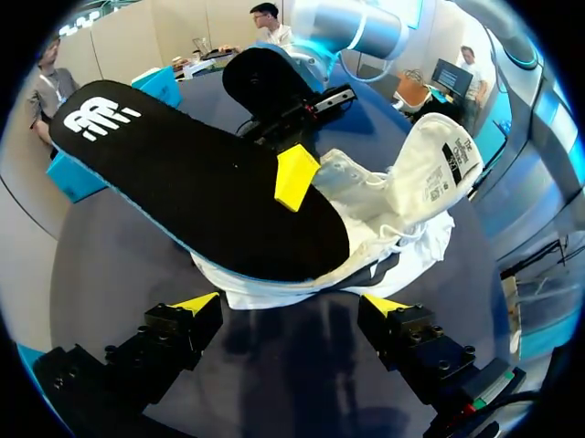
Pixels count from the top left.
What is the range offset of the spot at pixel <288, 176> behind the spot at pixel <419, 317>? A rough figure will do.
6 cm

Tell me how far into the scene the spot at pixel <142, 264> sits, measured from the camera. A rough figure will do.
20 cm

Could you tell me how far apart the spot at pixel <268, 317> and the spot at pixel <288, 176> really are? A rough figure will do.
14 cm

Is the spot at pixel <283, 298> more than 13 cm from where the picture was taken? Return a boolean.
true

